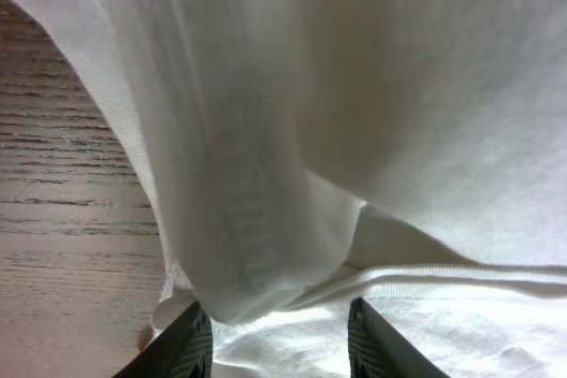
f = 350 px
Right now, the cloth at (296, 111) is 2 inches from the gripper tips.
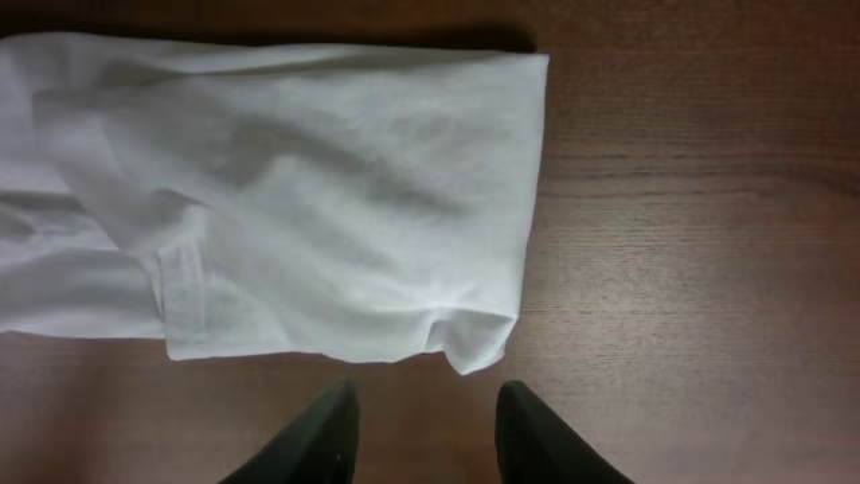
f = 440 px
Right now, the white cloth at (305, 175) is 5 inches from the gripper tips.
